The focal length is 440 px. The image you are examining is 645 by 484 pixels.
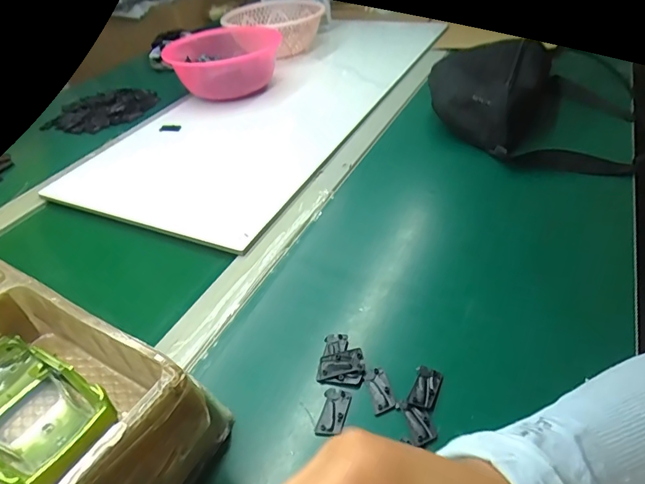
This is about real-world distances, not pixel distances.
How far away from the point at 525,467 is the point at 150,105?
0.759 meters

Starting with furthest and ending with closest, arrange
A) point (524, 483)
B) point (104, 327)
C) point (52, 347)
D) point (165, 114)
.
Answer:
point (165, 114), point (52, 347), point (104, 327), point (524, 483)

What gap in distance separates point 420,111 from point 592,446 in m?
0.478

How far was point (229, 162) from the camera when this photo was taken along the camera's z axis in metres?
0.760

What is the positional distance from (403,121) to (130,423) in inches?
20.31

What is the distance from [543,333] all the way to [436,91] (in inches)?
13.10

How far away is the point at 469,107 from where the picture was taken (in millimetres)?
523

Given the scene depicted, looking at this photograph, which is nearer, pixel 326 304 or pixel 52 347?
pixel 52 347

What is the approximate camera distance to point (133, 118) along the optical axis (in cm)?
71.6

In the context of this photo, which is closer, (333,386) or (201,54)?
(333,386)

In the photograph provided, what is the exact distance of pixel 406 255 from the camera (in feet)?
1.387

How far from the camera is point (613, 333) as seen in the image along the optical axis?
528 mm

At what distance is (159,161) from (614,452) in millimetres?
659

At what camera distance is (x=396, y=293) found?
0.387m

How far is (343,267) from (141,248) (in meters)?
0.212

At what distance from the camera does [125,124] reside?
2.323ft

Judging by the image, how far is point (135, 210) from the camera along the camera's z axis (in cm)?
70.7

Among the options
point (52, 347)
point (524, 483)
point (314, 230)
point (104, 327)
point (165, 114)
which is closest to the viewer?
point (524, 483)

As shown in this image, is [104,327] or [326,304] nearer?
[104,327]

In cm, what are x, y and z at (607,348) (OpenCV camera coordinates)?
(33.9, 12.7, 52.9)

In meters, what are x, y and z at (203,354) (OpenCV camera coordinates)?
(-0.095, 0.090, 0.357)

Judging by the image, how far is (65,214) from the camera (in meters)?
0.516

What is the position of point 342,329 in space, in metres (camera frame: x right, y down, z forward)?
(0.016, 0.072, 0.364)
